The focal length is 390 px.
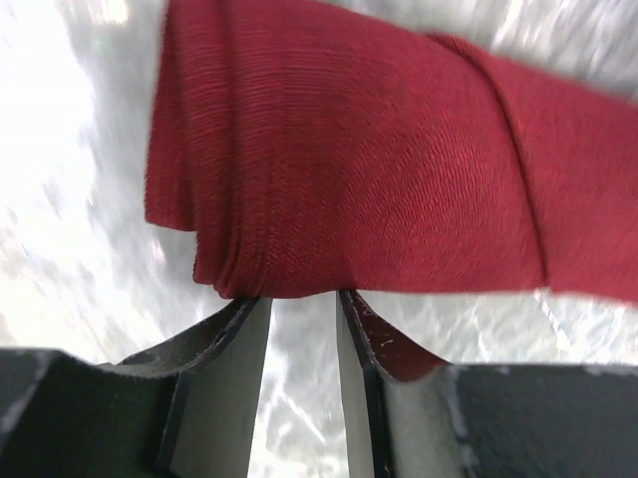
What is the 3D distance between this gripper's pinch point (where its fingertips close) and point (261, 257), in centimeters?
3.2

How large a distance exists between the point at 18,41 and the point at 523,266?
17.6 centimetres

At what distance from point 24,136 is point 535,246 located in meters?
0.173

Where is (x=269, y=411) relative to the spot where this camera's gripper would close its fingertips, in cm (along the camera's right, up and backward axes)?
(-1.8, -6.8, -4.6)

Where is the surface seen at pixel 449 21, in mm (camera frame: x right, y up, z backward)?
(40, 67, -118)

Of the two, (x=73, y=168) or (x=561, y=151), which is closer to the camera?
(x=73, y=168)

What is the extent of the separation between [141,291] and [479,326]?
0.544ft

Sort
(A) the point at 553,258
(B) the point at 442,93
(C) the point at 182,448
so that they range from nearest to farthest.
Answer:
1. (C) the point at 182,448
2. (B) the point at 442,93
3. (A) the point at 553,258

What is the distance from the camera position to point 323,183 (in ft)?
0.398

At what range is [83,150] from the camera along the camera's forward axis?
0.358 feet

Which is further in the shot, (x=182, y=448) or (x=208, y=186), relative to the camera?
(x=208, y=186)

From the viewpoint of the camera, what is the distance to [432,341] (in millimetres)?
201

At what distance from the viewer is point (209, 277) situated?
12.8 cm

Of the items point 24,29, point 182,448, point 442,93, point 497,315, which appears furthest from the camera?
point 497,315

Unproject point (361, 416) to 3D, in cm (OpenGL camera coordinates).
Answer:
(0.8, -3.2, -7.2)

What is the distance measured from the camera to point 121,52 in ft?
0.327

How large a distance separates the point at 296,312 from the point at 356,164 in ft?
0.235

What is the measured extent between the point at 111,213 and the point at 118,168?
1.5cm

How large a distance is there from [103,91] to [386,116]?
0.079 m

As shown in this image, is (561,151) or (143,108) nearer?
(143,108)

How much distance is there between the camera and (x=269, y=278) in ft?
0.418

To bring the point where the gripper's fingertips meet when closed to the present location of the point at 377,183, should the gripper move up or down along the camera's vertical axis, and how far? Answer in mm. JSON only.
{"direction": "up", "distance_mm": 36}

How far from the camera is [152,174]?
0.113 metres

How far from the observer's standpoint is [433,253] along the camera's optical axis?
0.139 m

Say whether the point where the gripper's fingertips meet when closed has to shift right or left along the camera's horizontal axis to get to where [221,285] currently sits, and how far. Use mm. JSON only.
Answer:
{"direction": "left", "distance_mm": 26}

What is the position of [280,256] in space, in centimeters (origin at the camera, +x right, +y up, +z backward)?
(-1.2, -0.5, -12.4)

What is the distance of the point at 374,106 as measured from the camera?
0.115 m
